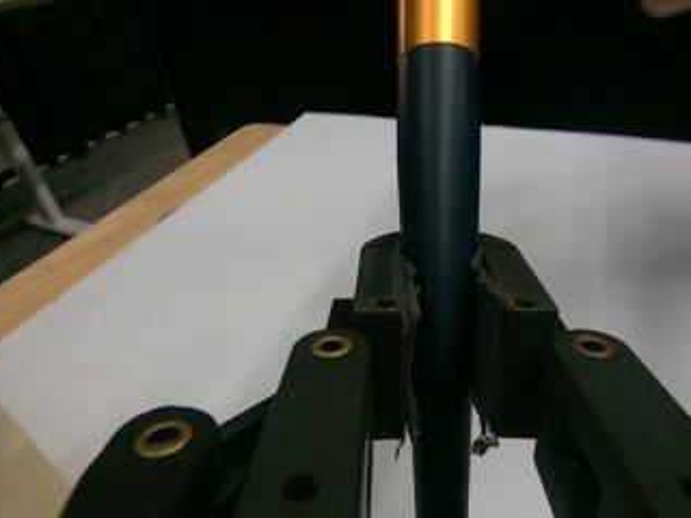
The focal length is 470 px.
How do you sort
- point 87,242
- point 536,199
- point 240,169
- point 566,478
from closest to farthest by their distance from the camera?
1. point 566,478
2. point 536,199
3. point 87,242
4. point 240,169

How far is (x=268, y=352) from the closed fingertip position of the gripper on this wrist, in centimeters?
21.2

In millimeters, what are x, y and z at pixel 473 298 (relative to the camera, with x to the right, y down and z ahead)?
(26, 8, 91)

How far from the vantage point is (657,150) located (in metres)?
0.473

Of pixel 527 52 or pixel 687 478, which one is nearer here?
pixel 687 478

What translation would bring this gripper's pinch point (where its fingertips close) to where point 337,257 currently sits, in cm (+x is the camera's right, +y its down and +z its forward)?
(-2.6, -0.8, 26.8)

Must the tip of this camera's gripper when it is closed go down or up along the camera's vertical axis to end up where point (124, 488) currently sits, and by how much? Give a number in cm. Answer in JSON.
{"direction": "down", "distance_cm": 1.7}

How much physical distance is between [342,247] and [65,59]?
7.496 feet

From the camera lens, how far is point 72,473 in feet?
0.832

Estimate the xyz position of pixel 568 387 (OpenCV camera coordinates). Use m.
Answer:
(0.032, 0.018, 0.063)

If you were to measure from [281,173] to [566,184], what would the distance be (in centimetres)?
29.2

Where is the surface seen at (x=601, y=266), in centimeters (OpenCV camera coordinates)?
(19.2, 0.6, 33.4)

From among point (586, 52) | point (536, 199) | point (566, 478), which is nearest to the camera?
point (566, 478)

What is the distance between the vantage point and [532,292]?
76mm

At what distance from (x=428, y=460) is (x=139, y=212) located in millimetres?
484

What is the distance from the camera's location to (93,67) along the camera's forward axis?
2252 millimetres

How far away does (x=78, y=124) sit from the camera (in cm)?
226.3

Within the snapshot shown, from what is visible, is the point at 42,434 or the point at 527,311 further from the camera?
the point at 42,434

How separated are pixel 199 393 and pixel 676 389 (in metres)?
0.274

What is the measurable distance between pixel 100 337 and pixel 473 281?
31.4cm

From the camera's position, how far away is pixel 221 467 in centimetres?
6.3

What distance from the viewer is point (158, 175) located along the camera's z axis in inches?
80.78

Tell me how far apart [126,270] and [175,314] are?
0.082 meters

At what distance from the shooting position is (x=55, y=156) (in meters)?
2.210

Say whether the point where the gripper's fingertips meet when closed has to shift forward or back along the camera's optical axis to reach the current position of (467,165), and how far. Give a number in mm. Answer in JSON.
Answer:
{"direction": "back", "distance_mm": 23}

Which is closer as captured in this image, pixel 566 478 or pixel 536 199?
pixel 566 478

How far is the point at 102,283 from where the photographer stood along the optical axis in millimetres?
386
